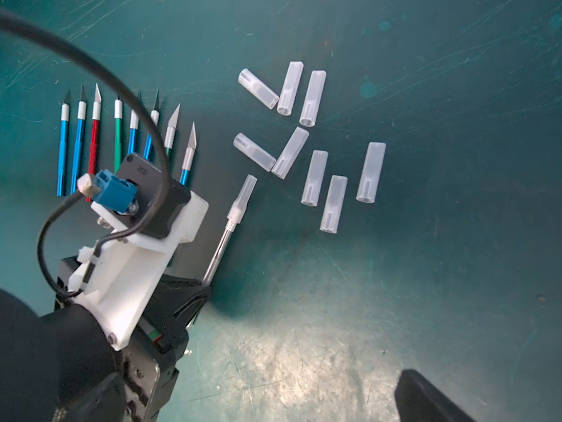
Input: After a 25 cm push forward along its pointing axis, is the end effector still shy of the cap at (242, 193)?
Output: No.
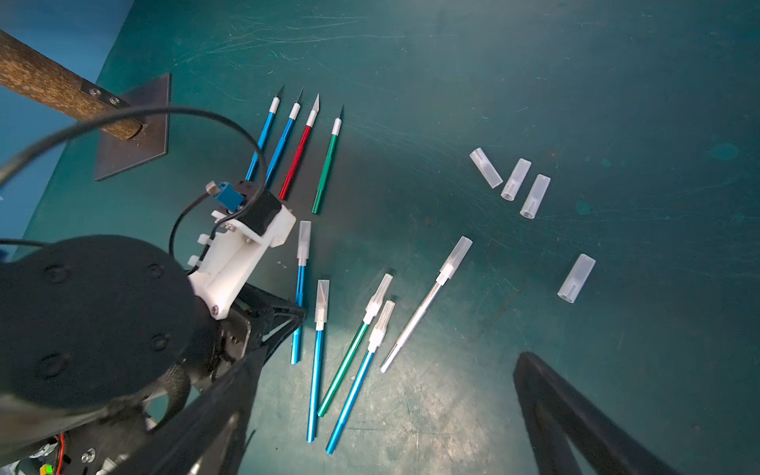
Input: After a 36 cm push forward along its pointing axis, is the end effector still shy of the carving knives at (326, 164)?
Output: No.
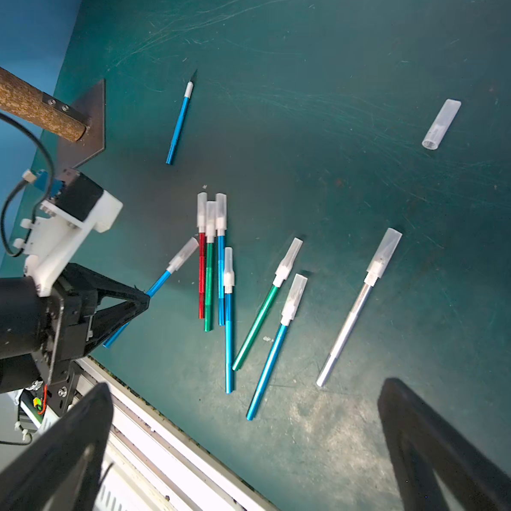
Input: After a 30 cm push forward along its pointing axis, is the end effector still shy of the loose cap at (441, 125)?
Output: No.
